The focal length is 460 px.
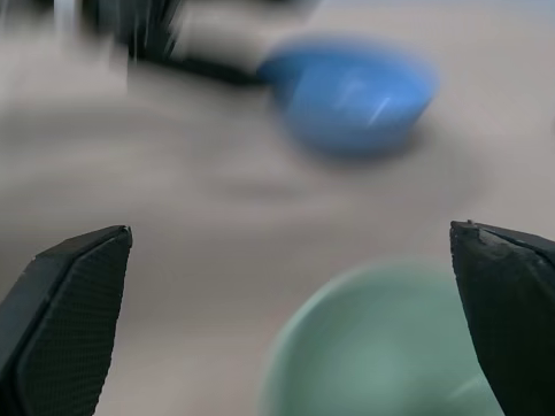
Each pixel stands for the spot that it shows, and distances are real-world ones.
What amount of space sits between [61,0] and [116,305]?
0.17m

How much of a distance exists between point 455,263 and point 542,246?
2.5 centimetres

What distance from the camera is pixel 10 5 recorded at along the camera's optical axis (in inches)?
8.05

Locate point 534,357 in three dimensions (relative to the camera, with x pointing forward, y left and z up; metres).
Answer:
(0.073, -0.040, -0.023)

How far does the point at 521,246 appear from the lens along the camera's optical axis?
80 millimetres

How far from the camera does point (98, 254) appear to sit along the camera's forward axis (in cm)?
8.1

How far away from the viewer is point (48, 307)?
0.209 ft

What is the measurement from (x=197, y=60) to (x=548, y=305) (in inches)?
7.40

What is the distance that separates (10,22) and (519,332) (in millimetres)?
245

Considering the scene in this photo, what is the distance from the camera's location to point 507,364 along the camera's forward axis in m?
0.08

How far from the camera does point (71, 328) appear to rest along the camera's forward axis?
0.227ft

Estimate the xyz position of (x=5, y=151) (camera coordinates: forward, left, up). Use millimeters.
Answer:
(325, 204, 43)

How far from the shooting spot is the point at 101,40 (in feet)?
0.68

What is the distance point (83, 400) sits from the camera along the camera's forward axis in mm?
73

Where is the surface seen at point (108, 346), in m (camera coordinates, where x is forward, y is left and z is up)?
(0.086, 0.032, -0.026)

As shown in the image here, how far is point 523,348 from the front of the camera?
76 millimetres
